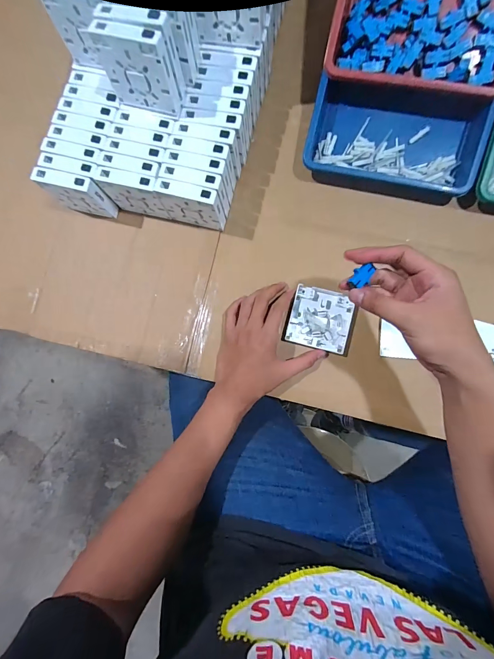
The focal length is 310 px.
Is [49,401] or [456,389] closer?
[456,389]

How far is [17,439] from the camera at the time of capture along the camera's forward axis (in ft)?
4.038

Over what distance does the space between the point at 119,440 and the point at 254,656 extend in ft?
3.712

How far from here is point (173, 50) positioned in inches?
14.77

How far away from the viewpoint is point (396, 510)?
40.4cm

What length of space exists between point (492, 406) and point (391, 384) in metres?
0.163

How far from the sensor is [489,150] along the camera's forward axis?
420 mm

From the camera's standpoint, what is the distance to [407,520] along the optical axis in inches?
15.62

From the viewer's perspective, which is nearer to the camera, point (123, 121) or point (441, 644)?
point (441, 644)

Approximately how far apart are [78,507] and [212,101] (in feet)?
4.646

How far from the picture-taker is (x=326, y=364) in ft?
1.519

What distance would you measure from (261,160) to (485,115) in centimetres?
30.8

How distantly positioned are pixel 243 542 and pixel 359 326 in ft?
1.063

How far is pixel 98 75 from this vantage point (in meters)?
0.443

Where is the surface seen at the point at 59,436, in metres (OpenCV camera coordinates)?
(-0.738, 0.421, 1.234)

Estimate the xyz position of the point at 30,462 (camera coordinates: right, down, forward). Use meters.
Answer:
(-0.853, 0.525, 1.234)

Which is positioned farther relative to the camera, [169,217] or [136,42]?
[169,217]

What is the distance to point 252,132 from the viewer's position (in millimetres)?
498

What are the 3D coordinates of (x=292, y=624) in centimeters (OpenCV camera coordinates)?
(3.7, 24.1, 25.6)

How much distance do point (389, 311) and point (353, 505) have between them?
0.874 ft

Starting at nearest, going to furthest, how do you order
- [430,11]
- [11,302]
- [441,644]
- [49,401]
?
[441,644]
[430,11]
[11,302]
[49,401]

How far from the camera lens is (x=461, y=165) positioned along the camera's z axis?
451mm

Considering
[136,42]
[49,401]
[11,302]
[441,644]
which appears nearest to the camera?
[441,644]
